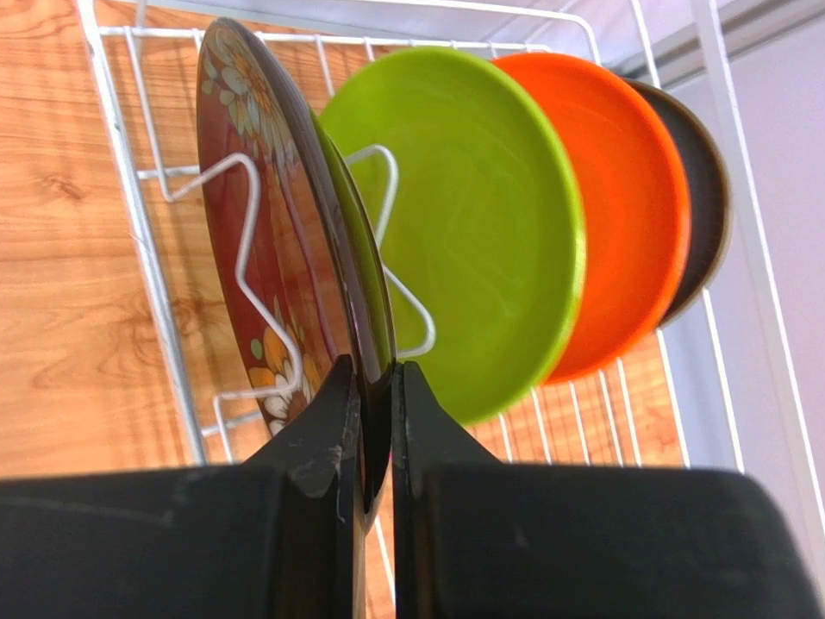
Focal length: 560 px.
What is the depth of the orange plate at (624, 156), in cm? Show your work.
Real size: about 11.8 cm
Opposite edges: (580, 59), (627, 348)
Size in the image = sqrt((627 - 580)^2 + (348 - 59)^2) = 293 px
Distance = focal length * real size / size in the image = 560 * 11.8 / 293 = 22.6 cm
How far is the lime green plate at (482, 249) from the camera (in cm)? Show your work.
Real size: about 12.9 cm
Opposite edges: (408, 49), (540, 380)
Size in the image = sqrt((540 - 408)^2 + (380 - 49)^2) = 356 px
Distance = focal length * real size / size in the image = 560 * 12.9 / 356 = 20.3 cm
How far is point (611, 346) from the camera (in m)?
0.230
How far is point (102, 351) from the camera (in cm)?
23.6
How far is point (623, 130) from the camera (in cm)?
21.7
